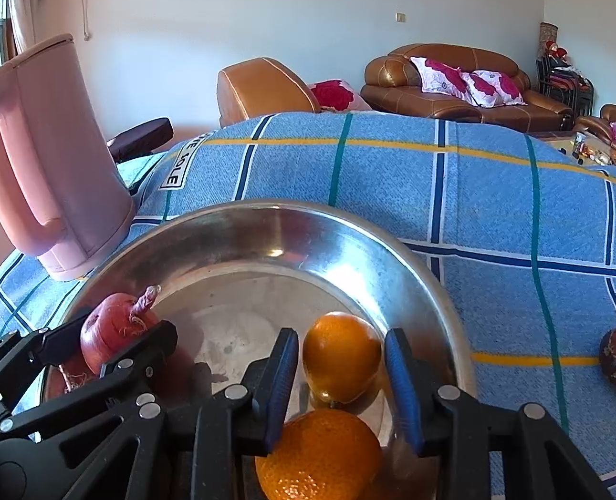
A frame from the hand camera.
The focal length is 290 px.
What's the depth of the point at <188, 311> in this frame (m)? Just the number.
0.182

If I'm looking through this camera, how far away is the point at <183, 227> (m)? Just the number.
0.198

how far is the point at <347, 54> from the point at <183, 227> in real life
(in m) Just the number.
2.482

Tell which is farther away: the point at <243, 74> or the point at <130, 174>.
point at <243, 74>

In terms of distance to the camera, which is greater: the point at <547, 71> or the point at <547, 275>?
point at <547, 71>

